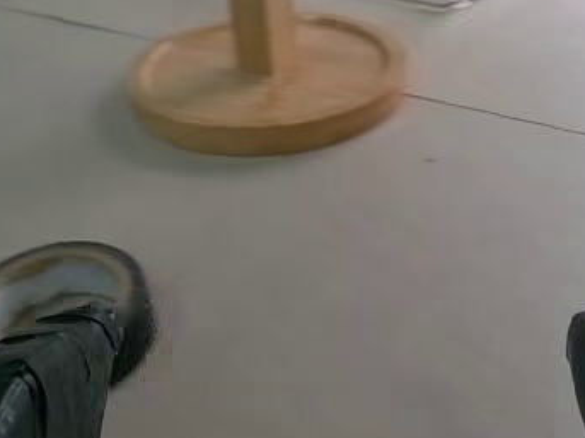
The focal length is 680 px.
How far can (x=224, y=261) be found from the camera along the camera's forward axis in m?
0.223

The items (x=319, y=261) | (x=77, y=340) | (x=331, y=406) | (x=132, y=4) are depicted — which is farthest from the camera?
(x=132, y=4)

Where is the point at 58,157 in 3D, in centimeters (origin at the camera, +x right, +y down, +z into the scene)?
(-10.0, -2.6, 28.7)

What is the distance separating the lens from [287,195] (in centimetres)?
25.1

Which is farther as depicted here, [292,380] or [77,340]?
[292,380]

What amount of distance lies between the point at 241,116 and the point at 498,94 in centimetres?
11.6

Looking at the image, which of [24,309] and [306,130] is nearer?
[24,309]

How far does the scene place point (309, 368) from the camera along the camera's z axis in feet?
0.599

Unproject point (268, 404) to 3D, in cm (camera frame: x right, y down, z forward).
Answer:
(-0.6, 4.9, 17.3)

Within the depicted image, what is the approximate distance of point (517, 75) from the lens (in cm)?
31.4

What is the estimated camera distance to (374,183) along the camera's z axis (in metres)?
0.253

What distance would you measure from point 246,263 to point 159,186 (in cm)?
6.1

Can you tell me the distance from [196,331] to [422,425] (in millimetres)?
71

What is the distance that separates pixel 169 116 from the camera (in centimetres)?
27.3

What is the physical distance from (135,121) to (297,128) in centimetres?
8.4

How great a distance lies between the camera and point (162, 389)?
180 millimetres

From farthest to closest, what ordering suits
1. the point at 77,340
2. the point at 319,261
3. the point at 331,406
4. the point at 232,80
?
the point at 232,80, the point at 319,261, the point at 331,406, the point at 77,340

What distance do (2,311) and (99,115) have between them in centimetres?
14.7

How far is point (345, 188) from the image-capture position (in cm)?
25.2

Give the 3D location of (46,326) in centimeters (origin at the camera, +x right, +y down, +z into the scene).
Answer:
(-3.3, 1.4, 8.7)

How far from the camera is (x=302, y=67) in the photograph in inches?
11.96

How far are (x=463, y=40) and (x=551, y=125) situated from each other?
90 mm
